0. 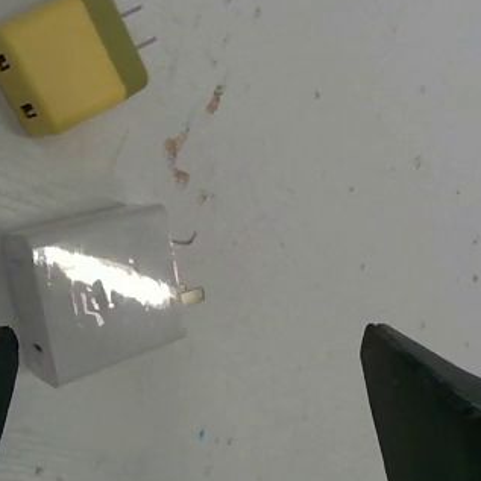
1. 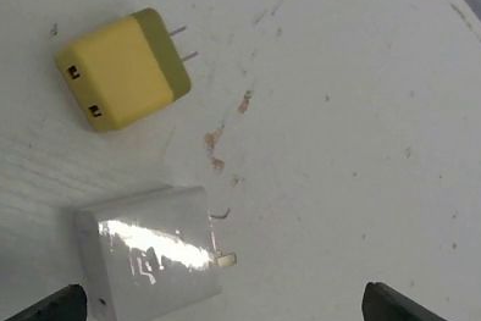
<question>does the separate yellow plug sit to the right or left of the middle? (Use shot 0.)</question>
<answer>left</answer>
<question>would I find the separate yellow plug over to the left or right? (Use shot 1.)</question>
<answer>left</answer>
